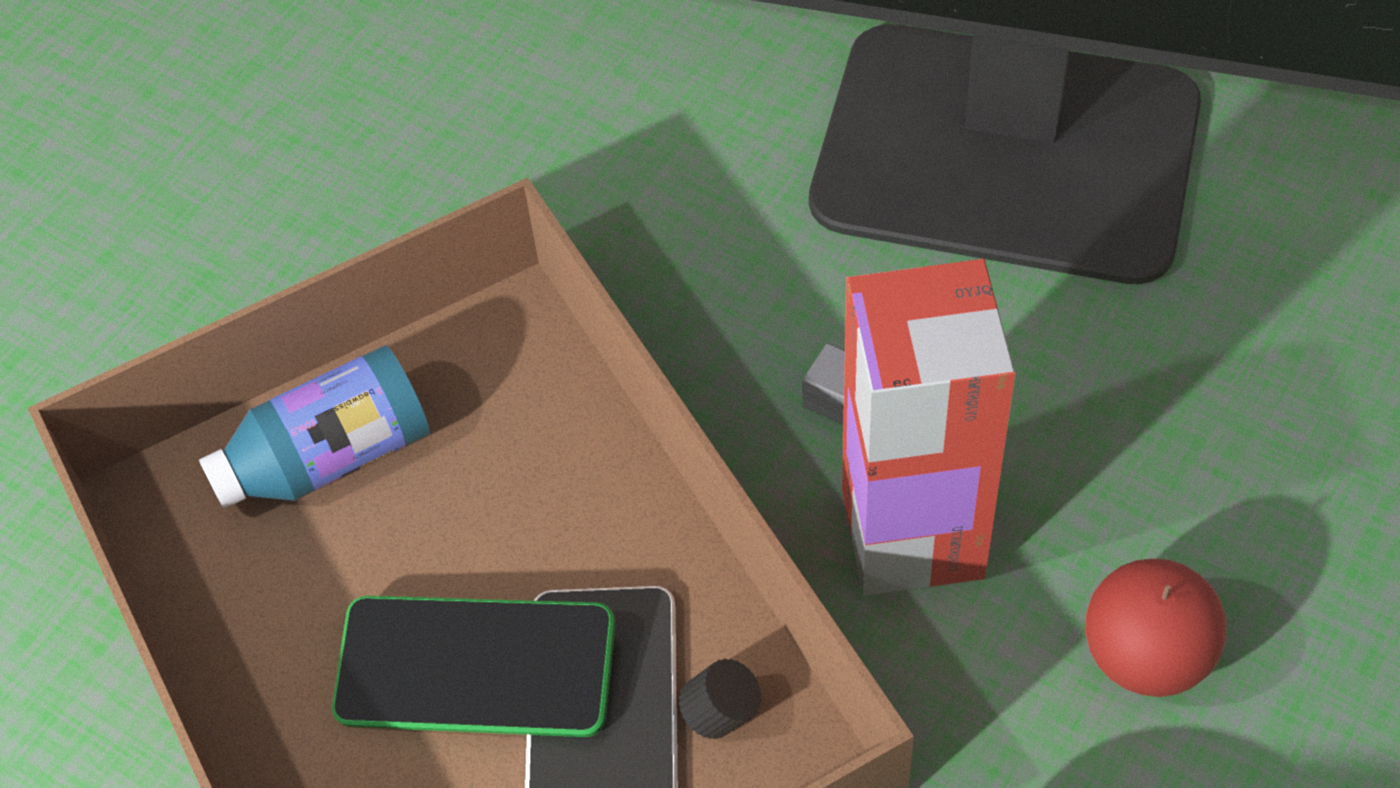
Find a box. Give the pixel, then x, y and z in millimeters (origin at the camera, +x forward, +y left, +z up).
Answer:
(923, 423), at (919, -104, -14)

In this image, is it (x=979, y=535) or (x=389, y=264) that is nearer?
(x=979, y=535)

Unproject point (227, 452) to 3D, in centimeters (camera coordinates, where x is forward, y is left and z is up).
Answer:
(107.1, 25.5, -3.2)

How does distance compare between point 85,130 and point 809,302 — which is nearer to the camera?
point 809,302

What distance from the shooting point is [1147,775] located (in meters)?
0.991

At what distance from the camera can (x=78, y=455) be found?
1.099 metres

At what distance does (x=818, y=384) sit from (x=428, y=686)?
269 millimetres

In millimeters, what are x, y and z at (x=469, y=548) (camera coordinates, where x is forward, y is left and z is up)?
(1079, 125, -84)

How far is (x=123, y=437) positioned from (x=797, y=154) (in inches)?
17.16

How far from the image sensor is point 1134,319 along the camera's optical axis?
45.09 inches

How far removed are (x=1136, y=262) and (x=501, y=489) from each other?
1.282 feet

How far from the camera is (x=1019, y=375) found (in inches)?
44.39

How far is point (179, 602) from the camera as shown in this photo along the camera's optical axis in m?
1.069

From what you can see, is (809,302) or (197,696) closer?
(197,696)

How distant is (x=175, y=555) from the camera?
1.085 meters

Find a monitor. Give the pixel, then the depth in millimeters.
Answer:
(1046, 144), 1208 millimeters

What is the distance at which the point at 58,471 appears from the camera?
1033 mm

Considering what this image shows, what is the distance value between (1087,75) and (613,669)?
0.494 m

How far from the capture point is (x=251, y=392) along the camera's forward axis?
1136 mm
